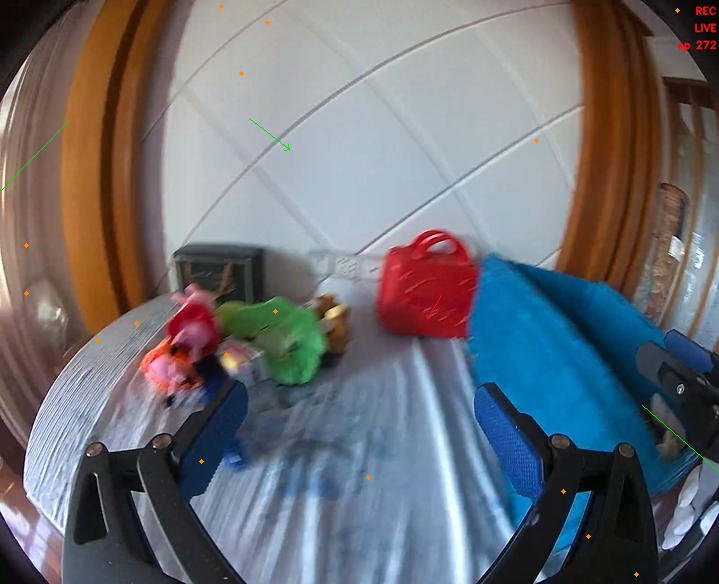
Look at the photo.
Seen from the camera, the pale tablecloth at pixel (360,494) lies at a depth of 35.2 cm.
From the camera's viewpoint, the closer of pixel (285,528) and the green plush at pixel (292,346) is pixel (285,528).
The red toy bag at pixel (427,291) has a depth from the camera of 71.2 cm.
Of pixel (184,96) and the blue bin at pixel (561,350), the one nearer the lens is the blue bin at pixel (561,350).
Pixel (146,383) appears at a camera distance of 46.2 cm.
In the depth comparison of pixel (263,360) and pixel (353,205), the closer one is pixel (263,360).
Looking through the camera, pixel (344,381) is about 59.2 cm away.
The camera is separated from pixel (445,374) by 64.0 cm.
